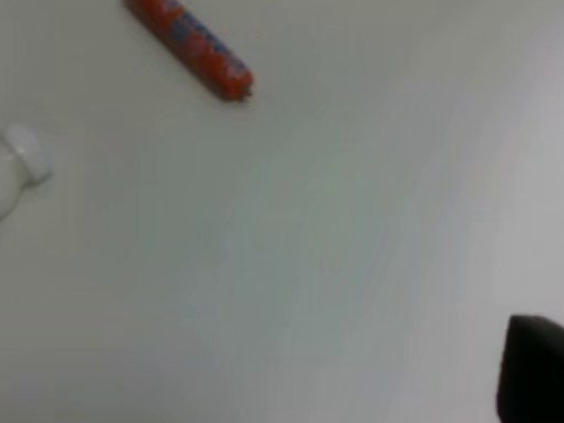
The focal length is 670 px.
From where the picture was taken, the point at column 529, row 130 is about 48.2 cm away.
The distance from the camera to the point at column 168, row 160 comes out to 47.8 cm.
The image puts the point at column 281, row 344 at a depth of 39.3 cm.
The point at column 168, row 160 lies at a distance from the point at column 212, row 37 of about 10.6 cm.
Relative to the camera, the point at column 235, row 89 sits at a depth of 49.7 cm.
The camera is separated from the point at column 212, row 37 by 51.6 cm.
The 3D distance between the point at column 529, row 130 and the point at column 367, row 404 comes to 23.5 cm.
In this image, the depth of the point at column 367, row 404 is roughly 37.1 cm.
